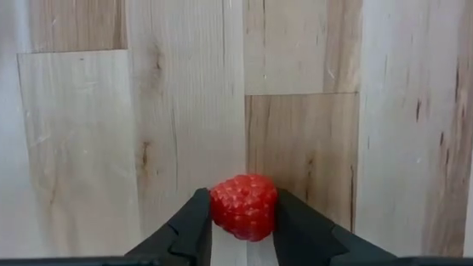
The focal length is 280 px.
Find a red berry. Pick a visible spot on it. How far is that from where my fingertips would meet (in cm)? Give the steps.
Where the fingertips would meet: at (247, 203), depth: about 11.0 cm
Red berry: at (243, 223), depth: about 9.1 cm
Ahead = object depth - fingertip depth = 9.1 - 11.0 = -1.9 cm
Right of the fingertips: about -0.3 cm
Down from the fingertips: about 0.3 cm
Total distance = sqrt(ahead^2 + right^2 + down^2) = sqrt((-1.9)^2 + (-0.3)^2 + 0.3^2) = 1.9 cm
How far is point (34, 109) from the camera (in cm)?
10.6
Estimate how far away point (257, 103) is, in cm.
10.4
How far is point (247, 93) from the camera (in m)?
0.10
